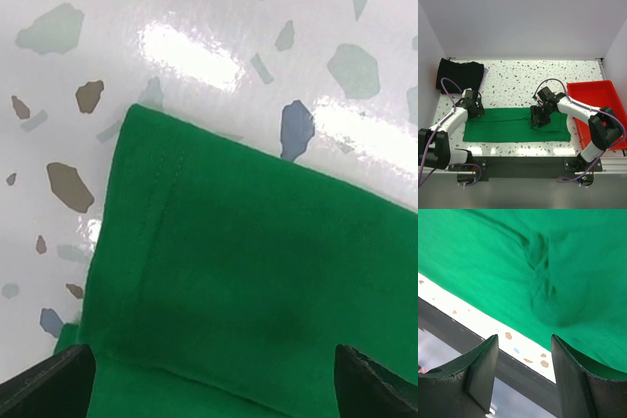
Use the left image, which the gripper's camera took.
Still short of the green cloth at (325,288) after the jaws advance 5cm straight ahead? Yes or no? no
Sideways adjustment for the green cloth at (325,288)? right: 4.1cm
